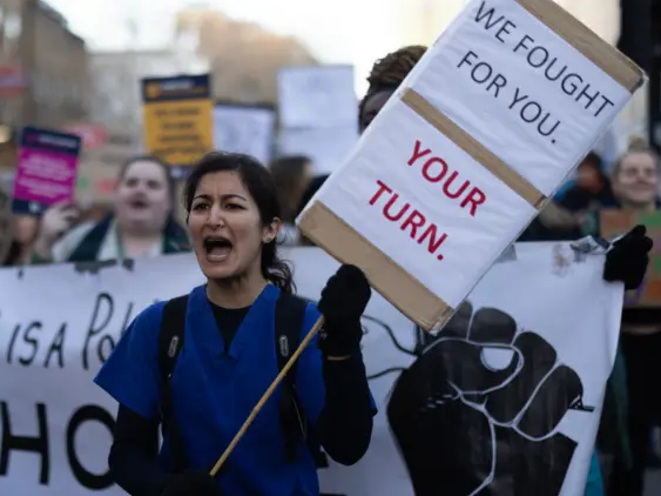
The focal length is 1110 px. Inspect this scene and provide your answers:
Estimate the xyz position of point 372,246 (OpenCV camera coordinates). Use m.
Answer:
(0.09, 0.00, 2.40)

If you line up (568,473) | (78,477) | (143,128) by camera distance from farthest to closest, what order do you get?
(143,128)
(78,477)
(568,473)

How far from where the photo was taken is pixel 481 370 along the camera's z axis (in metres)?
3.13

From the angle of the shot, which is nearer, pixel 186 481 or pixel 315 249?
pixel 186 481

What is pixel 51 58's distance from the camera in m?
41.8

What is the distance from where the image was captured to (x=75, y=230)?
198 inches

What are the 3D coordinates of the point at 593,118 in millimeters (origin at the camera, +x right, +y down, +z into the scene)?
(573, -282, 2411)

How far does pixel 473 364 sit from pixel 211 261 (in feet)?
3.46

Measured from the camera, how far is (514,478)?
3.04 m

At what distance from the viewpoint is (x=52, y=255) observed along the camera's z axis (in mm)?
5086

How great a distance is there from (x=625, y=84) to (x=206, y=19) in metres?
64.7

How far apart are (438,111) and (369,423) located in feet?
2.31

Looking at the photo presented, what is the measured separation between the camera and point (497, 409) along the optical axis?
10.2 ft

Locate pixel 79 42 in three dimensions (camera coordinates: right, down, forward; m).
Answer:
(-10.09, -8.23, 44.37)

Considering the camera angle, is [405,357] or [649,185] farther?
[649,185]

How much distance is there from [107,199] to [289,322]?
38.5 feet

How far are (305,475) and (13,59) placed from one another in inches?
1520

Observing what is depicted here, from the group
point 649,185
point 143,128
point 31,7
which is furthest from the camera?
point 31,7

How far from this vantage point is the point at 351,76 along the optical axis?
9.50 metres

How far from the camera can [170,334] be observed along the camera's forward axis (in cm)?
239

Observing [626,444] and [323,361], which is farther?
[626,444]

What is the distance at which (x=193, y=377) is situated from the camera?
7.60 feet

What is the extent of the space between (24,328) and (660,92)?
8552mm
